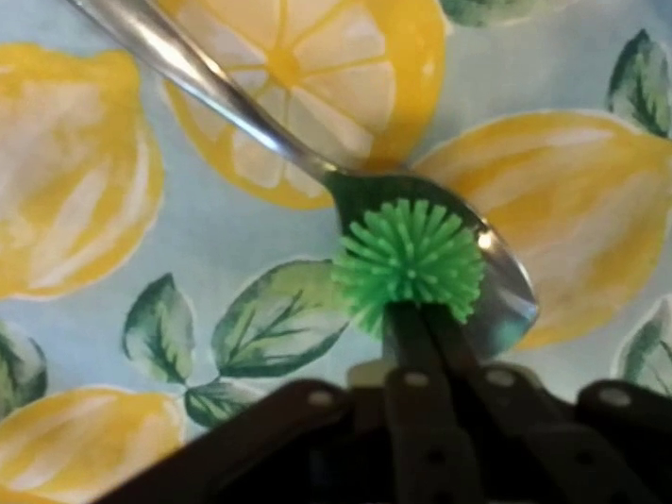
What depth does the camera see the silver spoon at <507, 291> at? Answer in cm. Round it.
about 18 centimeters
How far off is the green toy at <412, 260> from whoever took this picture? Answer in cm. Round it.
about 17 centimeters
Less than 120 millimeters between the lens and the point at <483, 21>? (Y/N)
N
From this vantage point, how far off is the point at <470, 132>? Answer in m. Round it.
about 0.19 meters
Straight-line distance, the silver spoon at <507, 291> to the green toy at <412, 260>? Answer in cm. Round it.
about 3 centimeters
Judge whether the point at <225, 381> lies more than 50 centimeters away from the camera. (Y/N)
N
